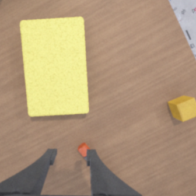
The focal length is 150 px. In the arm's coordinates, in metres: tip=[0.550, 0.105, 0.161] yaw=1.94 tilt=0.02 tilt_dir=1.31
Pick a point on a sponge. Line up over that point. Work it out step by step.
Sponge: pixel (55, 66)
Where the gripper would land: (76, 117)
Gap right in the picture ≈ -0.024 m
Gap up in the picture ≈ 0.068 m
Picture right, in the arm's axes = (cos(yaw), sin(yaw)) = (cos(1.94), sin(1.94)) = (-0.361, 0.933)
Picture up, in the arm's axes = (-sin(yaw), cos(yaw)) = (-0.933, -0.361)
Move = gap right × picture right + gap up × picture up = -0.024 × (-0.361, 0.933) + 0.068 × (-0.933, -0.361) = (-0.055, -0.047) m
Target = tip + move = (0.550, 0.105) + (-0.055, -0.047) = (0.495, 0.058) m
Length of the move = √((-0.055)² + (-0.047)²) = 0.072 m
Already lined up (within 0.02 m)? 0.072 ≥ 0.02, so no
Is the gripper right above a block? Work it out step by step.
Block: pixel (184, 108)
Where the gripper would land: (76, 117)
Gap right in the picture ≈ 0.134 m
Gap up in the picture ≈ 0.018 m
Picture right, in the arm's axes = (cos(yaw), sin(yaw)) = (cos(1.94), sin(1.94)) = (-0.361, 0.933)
Picture up, in the arm's axes = (-sin(yaw), cos(yaw)) = (-0.933, -0.361)
Move = gap right × picture right + gap up × picture up = 0.134 × (-0.361, 0.933) + 0.018 × (-0.933, -0.361) = (-0.065, 0.119) m
Target = tip + move = (0.550, 0.105) + (-0.065, 0.119) = (0.485, 0.224) m
Length of the move = √((-0.065)² + 0.119²) = 0.136 m
Lined up (within 0.02 m)? 0.136 ≥ 0.02, so no
